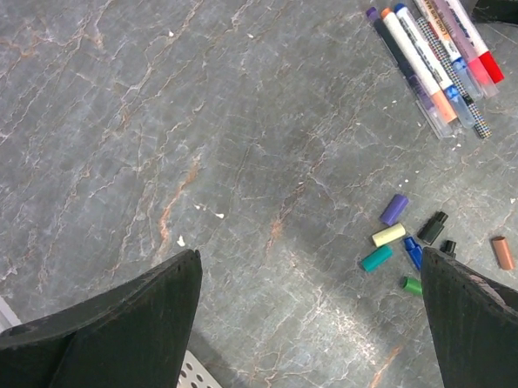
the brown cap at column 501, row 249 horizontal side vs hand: right
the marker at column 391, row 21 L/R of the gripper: right
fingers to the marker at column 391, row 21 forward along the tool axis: 28 cm
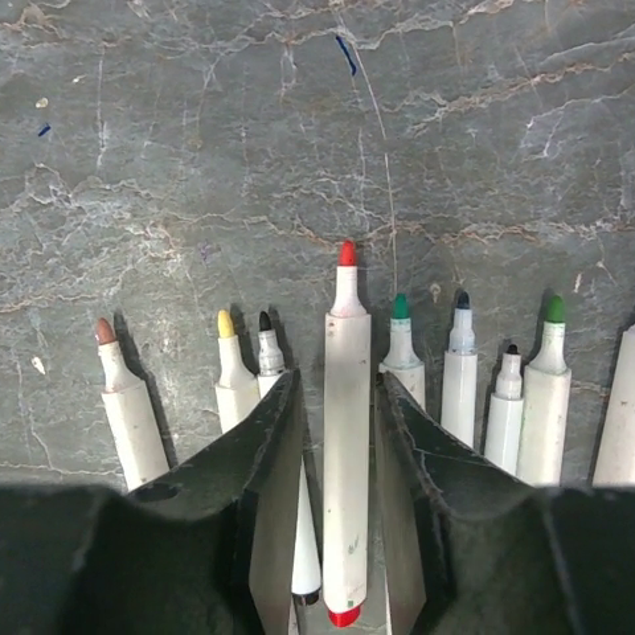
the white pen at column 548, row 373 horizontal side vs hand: right
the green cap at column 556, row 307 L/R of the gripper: right
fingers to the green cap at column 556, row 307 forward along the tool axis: 2 cm
